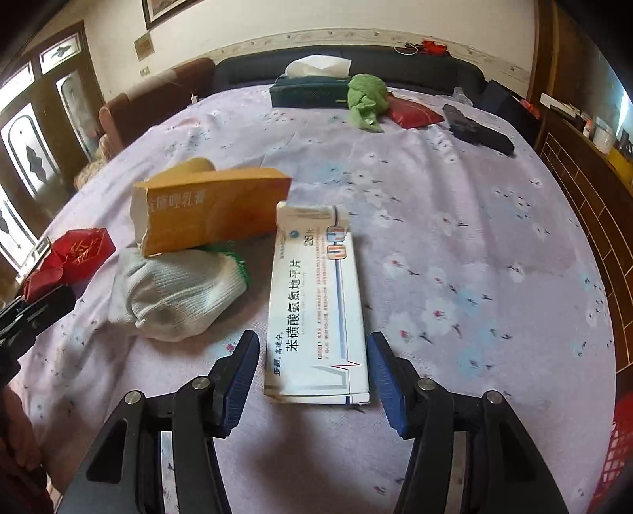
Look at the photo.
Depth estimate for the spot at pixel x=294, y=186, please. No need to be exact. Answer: 22 cm, roughly.
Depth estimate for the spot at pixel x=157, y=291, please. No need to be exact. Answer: 11 cm, roughly.
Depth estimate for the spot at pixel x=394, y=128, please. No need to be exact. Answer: 29 cm, roughly.
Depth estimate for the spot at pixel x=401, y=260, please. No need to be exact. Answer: 16 cm, roughly.
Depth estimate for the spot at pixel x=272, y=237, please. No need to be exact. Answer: 18 cm, roughly.
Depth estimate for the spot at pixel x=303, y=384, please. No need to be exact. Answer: 10 cm, roughly.
